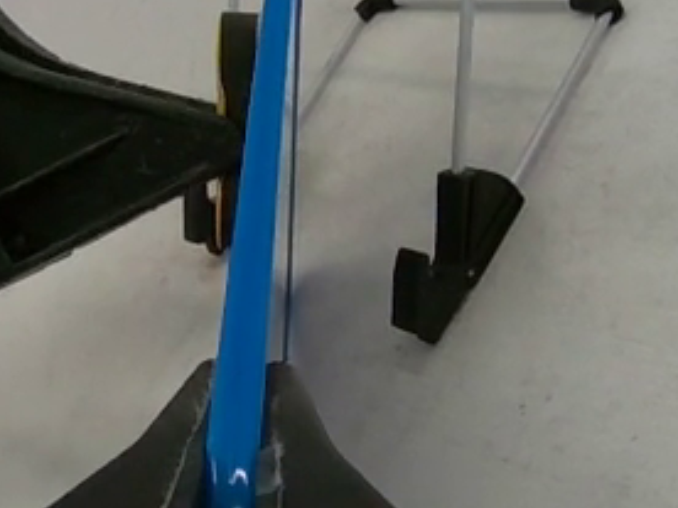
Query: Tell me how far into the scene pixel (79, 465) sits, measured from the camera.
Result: approximately 46.0cm
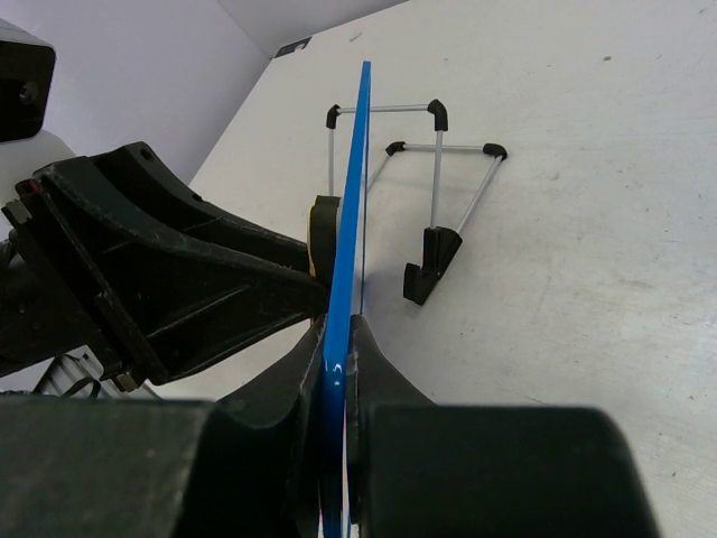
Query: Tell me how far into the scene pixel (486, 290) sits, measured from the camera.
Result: approximately 35.7cm
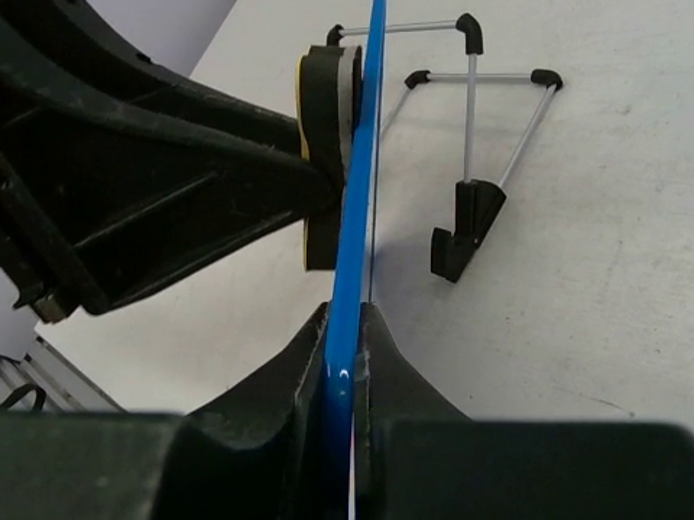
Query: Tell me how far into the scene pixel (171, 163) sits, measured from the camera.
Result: approximately 17.3cm
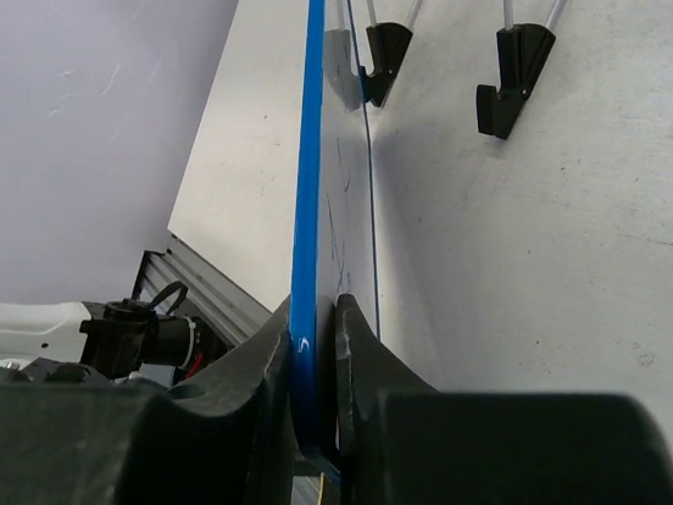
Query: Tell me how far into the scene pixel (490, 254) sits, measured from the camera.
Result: approximately 30.7cm
